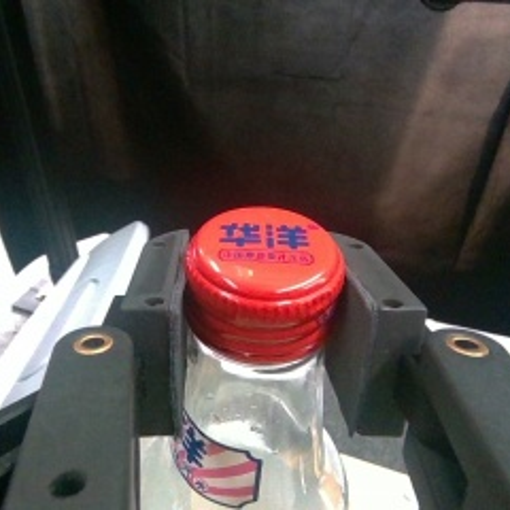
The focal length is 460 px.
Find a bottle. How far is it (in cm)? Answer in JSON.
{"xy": [249, 457], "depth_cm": 9.4}
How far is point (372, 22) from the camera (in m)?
0.956
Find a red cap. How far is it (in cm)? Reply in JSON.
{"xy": [264, 264], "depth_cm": 8.8}
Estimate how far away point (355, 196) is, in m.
1.171
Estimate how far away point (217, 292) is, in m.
0.085
